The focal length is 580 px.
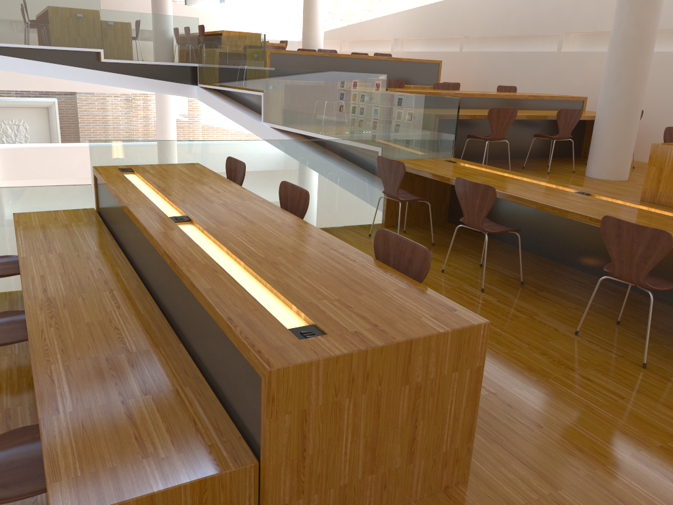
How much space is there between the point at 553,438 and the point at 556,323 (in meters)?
1.20

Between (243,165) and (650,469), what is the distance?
9.65 feet

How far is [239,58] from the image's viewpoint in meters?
8.98

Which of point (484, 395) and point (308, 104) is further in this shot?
point (308, 104)

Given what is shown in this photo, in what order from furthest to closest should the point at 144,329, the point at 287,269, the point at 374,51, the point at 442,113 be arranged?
1. the point at 374,51
2. the point at 442,113
3. the point at 144,329
4. the point at 287,269

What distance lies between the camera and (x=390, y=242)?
248 cm

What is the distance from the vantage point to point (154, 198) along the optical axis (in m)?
3.35

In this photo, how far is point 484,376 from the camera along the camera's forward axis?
274 cm

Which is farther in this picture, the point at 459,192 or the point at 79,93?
the point at 79,93

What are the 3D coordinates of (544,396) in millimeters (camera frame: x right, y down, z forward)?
(924, 641, 2590)

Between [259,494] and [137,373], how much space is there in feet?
2.14

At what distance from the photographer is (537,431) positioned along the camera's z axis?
2336 millimetres

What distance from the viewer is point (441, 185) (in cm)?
545

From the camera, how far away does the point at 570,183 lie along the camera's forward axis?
578cm

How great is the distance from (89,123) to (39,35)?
204 inches

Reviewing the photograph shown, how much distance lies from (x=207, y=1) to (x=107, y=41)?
5.79 meters

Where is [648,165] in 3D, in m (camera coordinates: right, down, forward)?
(2.06, -0.57, 3.84)

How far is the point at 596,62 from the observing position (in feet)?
26.7

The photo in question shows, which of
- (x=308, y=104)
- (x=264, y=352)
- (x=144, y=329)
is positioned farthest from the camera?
(x=308, y=104)

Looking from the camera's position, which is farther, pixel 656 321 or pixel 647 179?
pixel 647 179

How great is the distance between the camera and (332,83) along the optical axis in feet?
22.9

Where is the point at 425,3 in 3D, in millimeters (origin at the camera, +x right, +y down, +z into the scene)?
(1740, -4859, 11385)

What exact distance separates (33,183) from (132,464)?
14.3 meters
